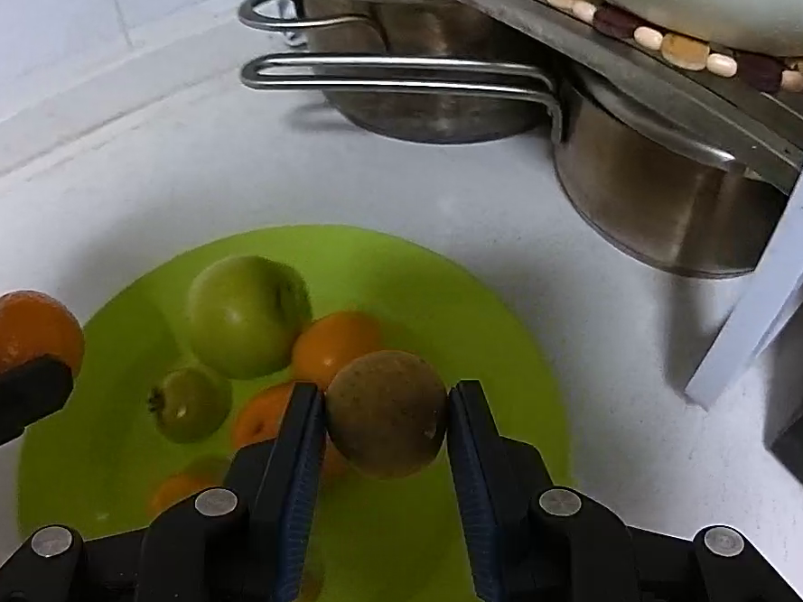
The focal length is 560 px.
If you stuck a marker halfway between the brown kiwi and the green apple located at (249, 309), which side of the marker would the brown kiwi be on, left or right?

right

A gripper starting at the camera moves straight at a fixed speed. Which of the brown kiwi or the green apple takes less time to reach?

the brown kiwi

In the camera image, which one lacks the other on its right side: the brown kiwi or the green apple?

the brown kiwi

